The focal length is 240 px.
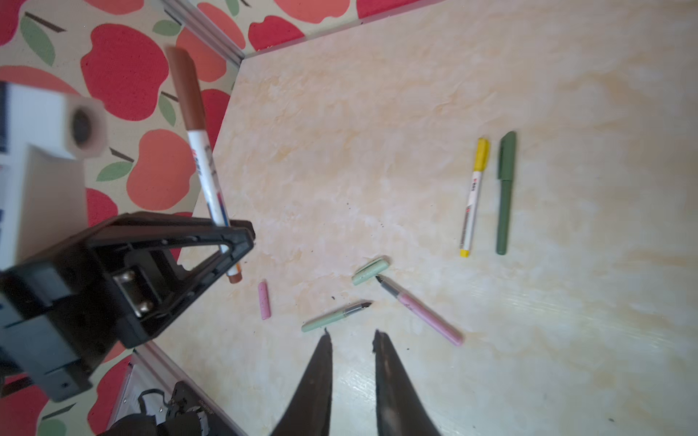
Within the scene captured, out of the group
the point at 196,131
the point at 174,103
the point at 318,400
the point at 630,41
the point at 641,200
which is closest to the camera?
the point at 318,400

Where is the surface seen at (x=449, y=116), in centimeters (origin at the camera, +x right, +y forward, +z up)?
(13.9, 34.8, 12.1)

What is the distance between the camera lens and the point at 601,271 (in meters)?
0.236

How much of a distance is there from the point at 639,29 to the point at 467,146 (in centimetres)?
20.1

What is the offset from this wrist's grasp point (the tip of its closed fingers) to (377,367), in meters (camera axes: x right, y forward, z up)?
(0.009, -0.020, 0.004)

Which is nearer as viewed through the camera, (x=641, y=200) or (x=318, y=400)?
(x=318, y=400)

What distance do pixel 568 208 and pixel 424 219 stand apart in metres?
0.151

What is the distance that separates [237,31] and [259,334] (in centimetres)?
69.1

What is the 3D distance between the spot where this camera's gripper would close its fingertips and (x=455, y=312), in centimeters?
23.7

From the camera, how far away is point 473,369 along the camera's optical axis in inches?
10.48

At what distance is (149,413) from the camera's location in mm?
504

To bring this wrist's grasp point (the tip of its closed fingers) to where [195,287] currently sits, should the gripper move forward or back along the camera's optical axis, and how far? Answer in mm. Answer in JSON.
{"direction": "forward", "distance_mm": 64}

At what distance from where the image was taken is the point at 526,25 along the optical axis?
1.069 ft

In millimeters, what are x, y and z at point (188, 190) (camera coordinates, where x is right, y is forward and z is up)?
(-444, 661, 41)

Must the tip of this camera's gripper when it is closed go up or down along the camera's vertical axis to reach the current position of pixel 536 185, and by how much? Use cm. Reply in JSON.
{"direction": "up", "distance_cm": 7.4}

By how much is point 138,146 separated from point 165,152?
5.3cm

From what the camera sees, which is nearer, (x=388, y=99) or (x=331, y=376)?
(x=331, y=376)

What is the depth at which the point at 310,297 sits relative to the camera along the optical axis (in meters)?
0.389

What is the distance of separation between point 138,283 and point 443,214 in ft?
0.996

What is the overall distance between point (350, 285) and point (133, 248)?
0.270 meters

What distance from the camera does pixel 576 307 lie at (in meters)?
0.238

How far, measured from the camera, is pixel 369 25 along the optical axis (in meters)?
0.472

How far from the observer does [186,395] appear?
0.463 metres

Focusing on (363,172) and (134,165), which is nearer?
(363,172)

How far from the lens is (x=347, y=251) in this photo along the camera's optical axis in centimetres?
37.6

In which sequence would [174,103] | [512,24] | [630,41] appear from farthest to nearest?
1. [174,103]
2. [512,24]
3. [630,41]

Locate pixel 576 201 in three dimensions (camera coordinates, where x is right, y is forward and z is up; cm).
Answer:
(23.6, 25.7, 0.5)
